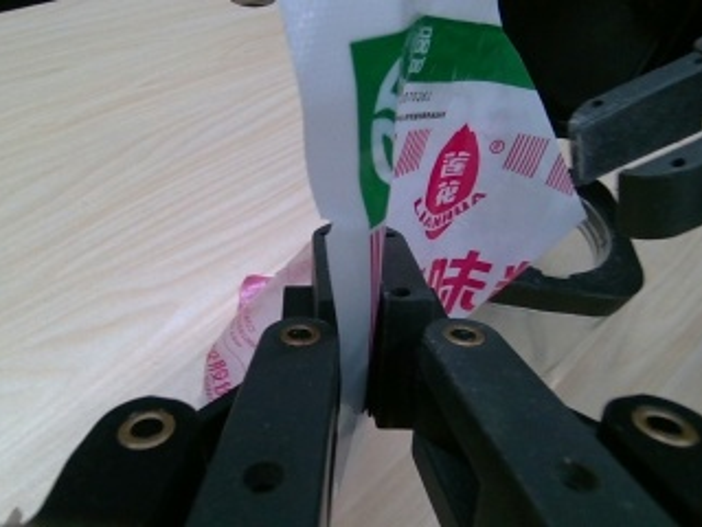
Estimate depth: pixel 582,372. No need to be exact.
Approx. 26 cm

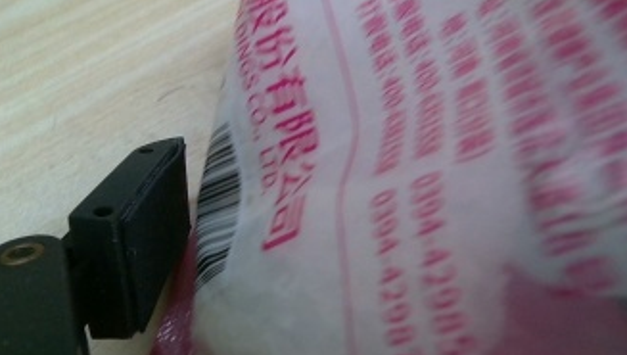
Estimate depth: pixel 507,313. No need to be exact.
Approx. 5 cm

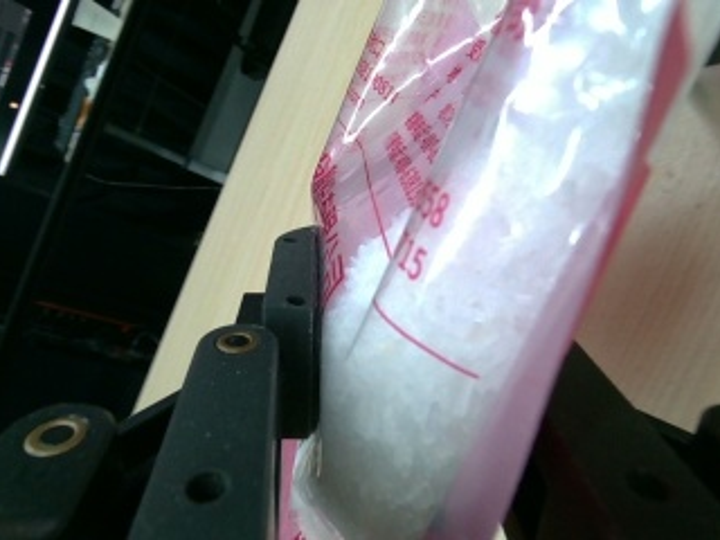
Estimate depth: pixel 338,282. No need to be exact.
Approx. 9 cm

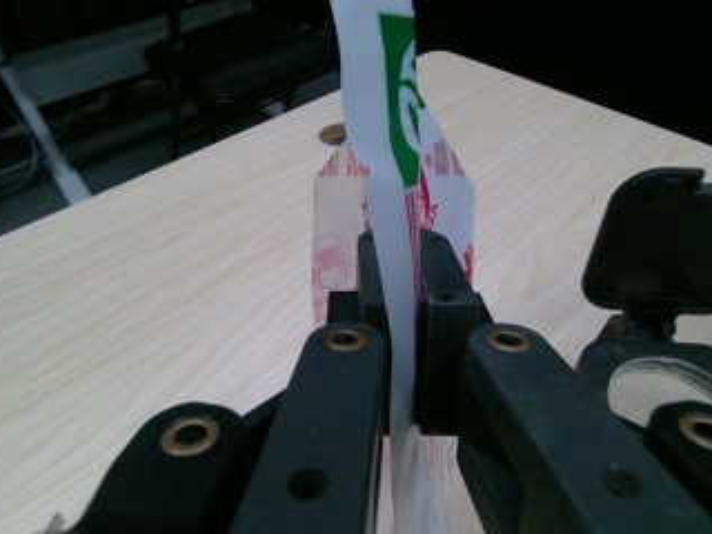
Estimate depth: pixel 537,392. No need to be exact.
Approx. 6 cm

